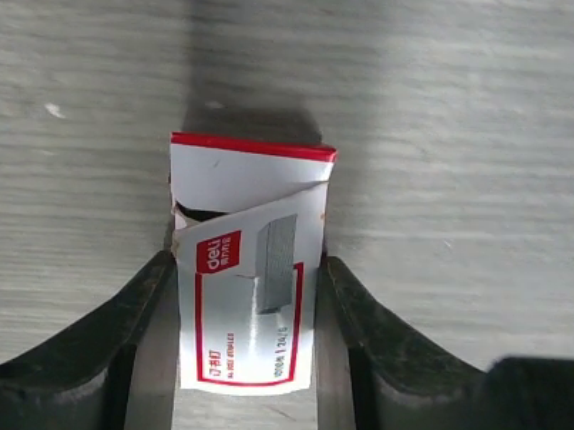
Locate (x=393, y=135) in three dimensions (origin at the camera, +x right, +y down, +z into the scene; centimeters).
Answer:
(2.6, -1.9, 13.6)

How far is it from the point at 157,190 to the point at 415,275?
0.076m

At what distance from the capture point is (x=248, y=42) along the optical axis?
0.394 ft

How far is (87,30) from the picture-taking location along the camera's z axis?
115 millimetres

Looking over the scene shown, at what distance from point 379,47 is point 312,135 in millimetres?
25

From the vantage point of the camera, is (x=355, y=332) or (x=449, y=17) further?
(x=449, y=17)

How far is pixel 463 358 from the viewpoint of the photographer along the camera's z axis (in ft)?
0.596

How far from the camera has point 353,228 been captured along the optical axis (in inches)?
5.90

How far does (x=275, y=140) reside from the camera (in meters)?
0.134

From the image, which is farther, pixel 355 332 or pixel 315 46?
pixel 315 46

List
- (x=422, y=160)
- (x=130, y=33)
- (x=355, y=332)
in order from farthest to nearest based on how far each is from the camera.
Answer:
(x=422, y=160)
(x=130, y=33)
(x=355, y=332)

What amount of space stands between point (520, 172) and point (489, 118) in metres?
0.019

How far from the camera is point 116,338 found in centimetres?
8.8

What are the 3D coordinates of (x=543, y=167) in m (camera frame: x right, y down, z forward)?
(0.065, -0.012, 0.145)

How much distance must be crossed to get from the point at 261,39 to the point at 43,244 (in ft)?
0.255

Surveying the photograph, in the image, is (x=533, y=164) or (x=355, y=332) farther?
(x=533, y=164)

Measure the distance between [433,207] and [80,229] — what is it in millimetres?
92

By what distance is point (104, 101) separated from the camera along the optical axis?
0.124 metres

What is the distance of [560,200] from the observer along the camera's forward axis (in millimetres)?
151

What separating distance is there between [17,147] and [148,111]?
1.30 inches

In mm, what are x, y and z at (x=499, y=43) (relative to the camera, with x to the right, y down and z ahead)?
(47, -38, 126)

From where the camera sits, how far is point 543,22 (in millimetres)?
125

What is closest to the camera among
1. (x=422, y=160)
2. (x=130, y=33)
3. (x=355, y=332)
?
(x=355, y=332)
